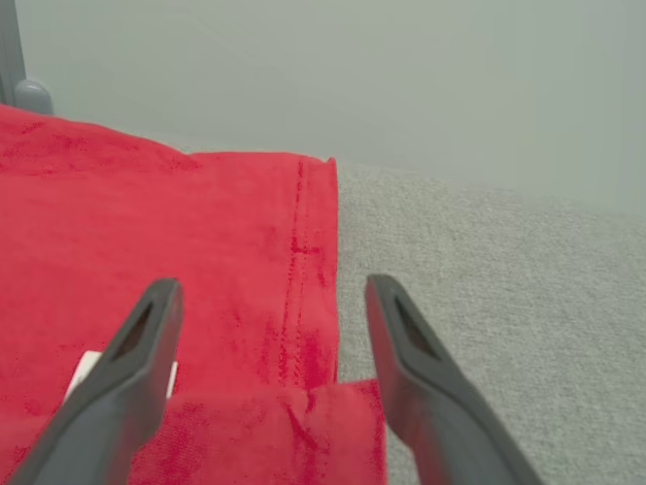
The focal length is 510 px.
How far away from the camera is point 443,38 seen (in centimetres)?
54.8

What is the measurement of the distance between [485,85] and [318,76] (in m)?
0.18

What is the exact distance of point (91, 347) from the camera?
0.14 m

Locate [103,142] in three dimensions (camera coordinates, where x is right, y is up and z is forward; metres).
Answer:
(-0.099, 0.045, 0.219)

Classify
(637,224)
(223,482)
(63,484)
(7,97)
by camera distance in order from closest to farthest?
(63,484), (223,482), (637,224), (7,97)

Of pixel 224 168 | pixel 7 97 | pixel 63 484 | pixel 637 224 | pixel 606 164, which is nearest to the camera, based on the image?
pixel 63 484

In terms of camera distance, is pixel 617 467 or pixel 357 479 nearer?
pixel 357 479

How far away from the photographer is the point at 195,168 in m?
0.23

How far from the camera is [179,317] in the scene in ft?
0.33

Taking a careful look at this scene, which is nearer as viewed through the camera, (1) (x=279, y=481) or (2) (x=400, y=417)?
(2) (x=400, y=417)

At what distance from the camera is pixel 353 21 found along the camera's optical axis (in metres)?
0.53

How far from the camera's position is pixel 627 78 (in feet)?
1.94

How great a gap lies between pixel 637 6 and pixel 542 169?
0.624ft

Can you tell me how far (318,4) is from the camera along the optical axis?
0.52m

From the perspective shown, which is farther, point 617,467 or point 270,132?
point 270,132

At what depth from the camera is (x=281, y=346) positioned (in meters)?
0.15

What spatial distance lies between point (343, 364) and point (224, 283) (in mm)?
49

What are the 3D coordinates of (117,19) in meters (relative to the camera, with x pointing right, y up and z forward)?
(-0.212, 0.232, 0.506)

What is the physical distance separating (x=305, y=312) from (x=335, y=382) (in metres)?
0.03

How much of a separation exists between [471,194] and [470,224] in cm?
4.2

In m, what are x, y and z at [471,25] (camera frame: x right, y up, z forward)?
(0.149, 0.220, 0.542)

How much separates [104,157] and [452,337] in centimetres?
16.3

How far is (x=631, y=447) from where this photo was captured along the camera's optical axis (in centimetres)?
17.0
